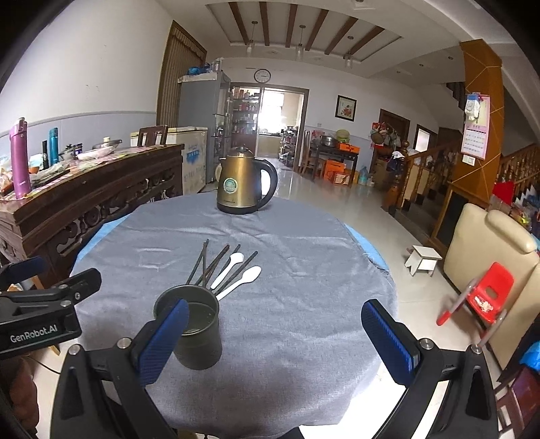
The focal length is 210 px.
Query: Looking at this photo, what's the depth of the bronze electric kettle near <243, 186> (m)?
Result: That's 0.665 m.
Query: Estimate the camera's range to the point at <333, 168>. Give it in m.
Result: Roughly 4.113 m.
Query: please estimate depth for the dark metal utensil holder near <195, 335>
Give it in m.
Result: I'd estimate 0.192 m.
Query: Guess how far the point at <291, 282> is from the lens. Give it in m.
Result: Roughly 0.430 m from the viewpoint.
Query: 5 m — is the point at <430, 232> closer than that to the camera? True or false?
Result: True.
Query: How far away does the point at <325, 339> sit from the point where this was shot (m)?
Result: Looks like 0.307 m.
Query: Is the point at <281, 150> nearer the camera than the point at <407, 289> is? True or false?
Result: False.
